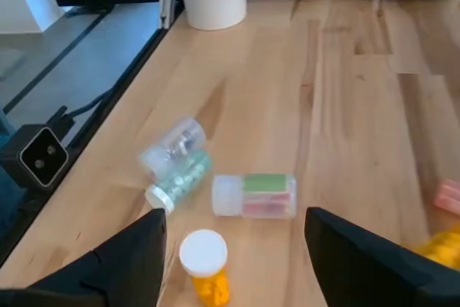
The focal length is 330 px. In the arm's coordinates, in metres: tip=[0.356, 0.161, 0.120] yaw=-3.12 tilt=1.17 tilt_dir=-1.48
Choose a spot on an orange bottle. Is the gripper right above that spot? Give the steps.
Orange bottle: at (206, 271)
Spot straight below the gripper: below the picture
Error right in the picture ≈ -0.023 m
Error up in the picture ≈ 0.018 m
Picture right, in the arm's axes = (cos(yaw), sin(yaw)) = (cos(-3.12), sin(-3.12)) = (-1.000, -0.022)
Picture up, in the arm's axes = (-sin(yaw), cos(yaw)) = (0.022, -1.000)
Move = error right × picture right + error up × picture up = -0.023 × (-1.000, -0.022) + 0.018 × (0.022, -1.000) = (0.023, -0.017) m
Target = tip + move = (0.356, 0.161) + (0.023, -0.017) = (0.379, 0.144) m
Length of the move = √(0.023² + (-0.017)²) = 0.029 m
Lined up (within 0.02 m)? 0.029 ≥ 0.02, so no
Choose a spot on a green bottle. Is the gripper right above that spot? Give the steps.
Green bottle: at (254, 196)
Spot straight below the gripper: below the picture
Error right in the picture ≈ 0.008 m
Error up in the picture ≈ 0.091 m
Picture right, in the arm's axes = (cos(yaw), sin(yaw)) = (cos(-3.12), sin(-3.12)) = (-1.000, -0.022)
Picture up, in the arm's axes = (-sin(yaw), cos(yaw)) = (0.022, -1.000)
Move = error right × picture right + error up × picture up = 0.008 × (-1.000, -0.022) + 0.091 × (0.022, -1.000) = (-0.006, -0.091) m
Target = tip + move = (0.356, 0.161) + (-0.006, -0.091) = (0.350, 0.070) m
Length of the move = √((-0.006)² + (-0.091)²) = 0.091 m
Lined up (within 0.02 m)? 0.091 ≥ 0.02, so no
